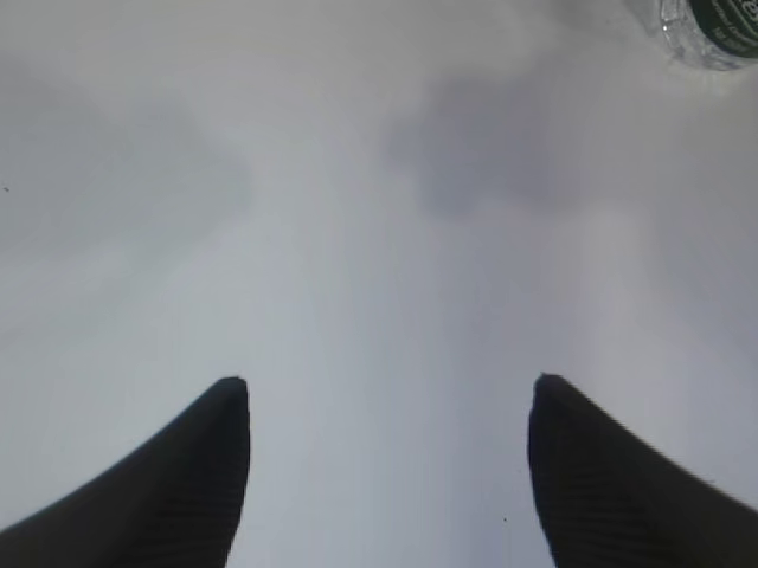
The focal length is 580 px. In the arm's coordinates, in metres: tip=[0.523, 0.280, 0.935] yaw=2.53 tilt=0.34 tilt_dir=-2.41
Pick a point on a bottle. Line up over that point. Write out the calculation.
Bottle: at (712, 34)
Going straight down, the gripper lands at: (359, 317)
Error right in the picture ≈ 0.151 m
Error up in the picture ≈ 0.126 m
Picture right, in the arm's axes = (cos(yaw), sin(yaw)) = (cos(2.53), sin(2.53)) = (-0.819, 0.574)
Picture up, in the arm's axes = (-sin(yaw), cos(yaw)) = (-0.574, -0.819)
Move = error right × picture right + error up × picture up = 0.151 × (-0.819, 0.574) + 0.126 × (-0.574, -0.819) = (-0.196, -0.017) m
Target = tip + move = (0.523, 0.280) + (-0.196, -0.017) = (0.327, 0.263) m
Distance to move = √((-0.196)² + (-0.017)²) = 0.197 m
Lined up before the move (within 0.02 m)? 0.197 ≥ 0.02, so no
